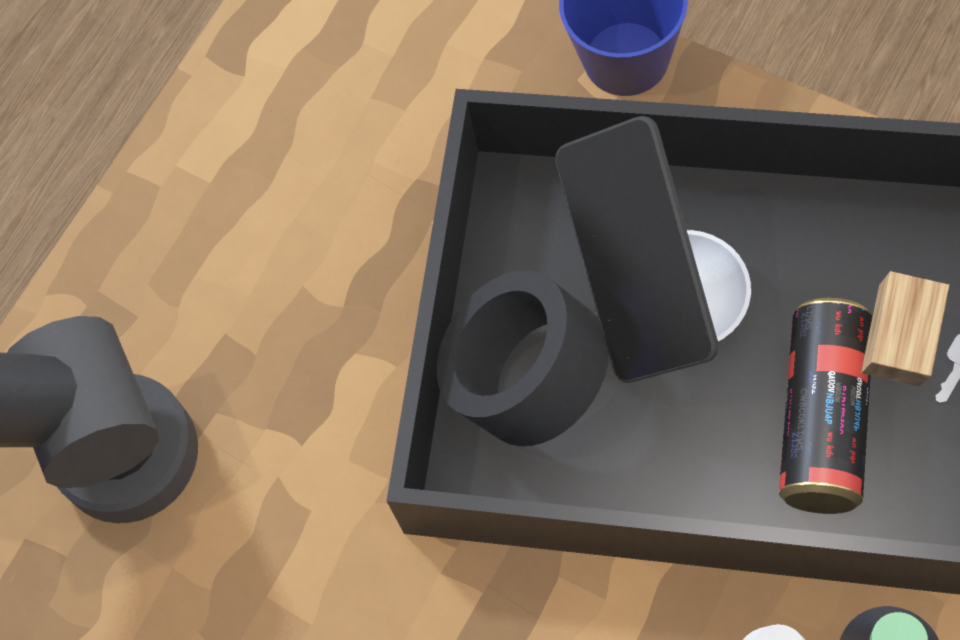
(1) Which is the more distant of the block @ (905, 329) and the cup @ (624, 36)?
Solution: the cup
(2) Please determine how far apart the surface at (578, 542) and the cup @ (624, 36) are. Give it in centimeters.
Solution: approx. 39.6 cm
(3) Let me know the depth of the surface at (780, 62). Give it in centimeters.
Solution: approx. 230.6 cm
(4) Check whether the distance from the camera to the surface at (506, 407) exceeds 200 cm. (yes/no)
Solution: no
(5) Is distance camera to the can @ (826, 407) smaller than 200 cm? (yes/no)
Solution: yes
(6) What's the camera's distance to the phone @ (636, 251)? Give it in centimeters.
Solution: approx. 110.6 cm
